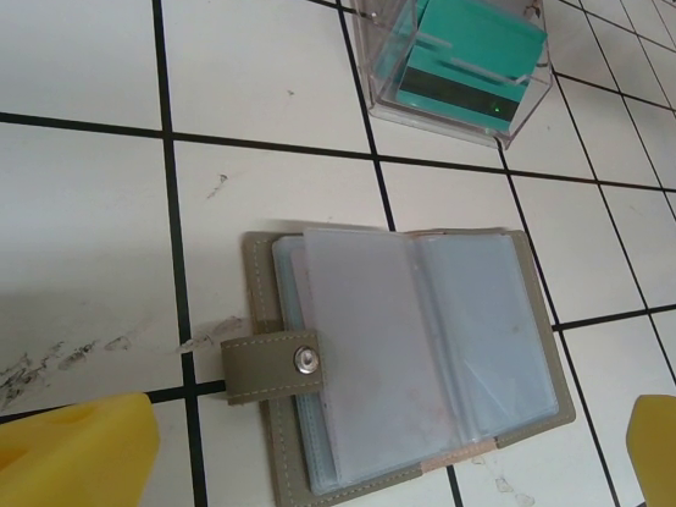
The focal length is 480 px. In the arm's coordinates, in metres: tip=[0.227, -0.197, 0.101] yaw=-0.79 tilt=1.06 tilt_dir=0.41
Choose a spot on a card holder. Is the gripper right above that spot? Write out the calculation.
Card holder: at (441, 274)
Where the gripper would land: (242, 450)
Error right in the image ≈ 0.080 m
Error up in the image ≈ 0.079 m
Image right, in the arm's axes = (cos(yaw), sin(yaw)) = (cos(-0.79), sin(-0.79)) = (0.704, -0.710)
Image up, in the arm's axes = (-sin(yaw), cos(yaw)) = (0.710, 0.704)
Move = error right * image right + error up * image up = 0.080 * (0.704, -0.710) + 0.079 * (0.710, 0.704) = (0.112, -0.001) m
Target = tip + move = (0.227, -0.197) + (0.112, -0.001) = (0.339, -0.198) m
Length of the move = sqrt(0.112^2 + (-0.001)^2) = 0.112 m
Lined up (within 0.02 m)? 0.112 >= 0.02, so no
